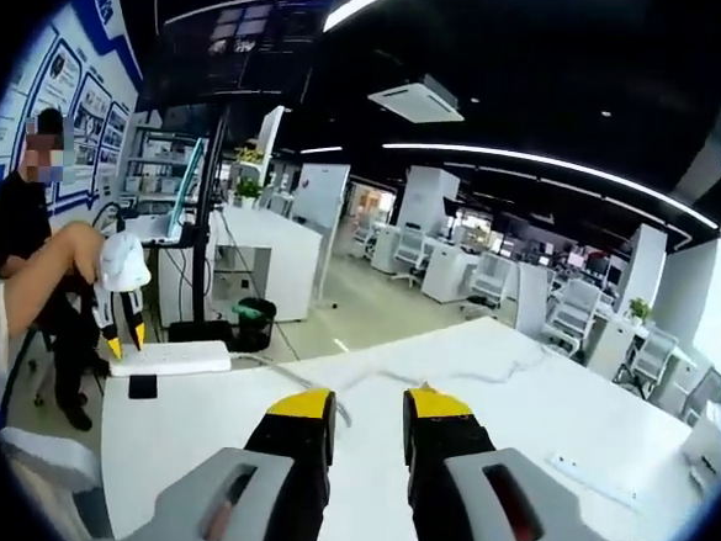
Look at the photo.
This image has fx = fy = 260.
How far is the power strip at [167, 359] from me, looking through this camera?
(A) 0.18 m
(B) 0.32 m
B

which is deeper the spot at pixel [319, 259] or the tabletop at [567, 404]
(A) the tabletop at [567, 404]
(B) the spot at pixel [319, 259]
B

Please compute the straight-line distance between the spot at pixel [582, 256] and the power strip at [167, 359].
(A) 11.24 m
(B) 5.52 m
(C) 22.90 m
B

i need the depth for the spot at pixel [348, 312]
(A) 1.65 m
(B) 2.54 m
B

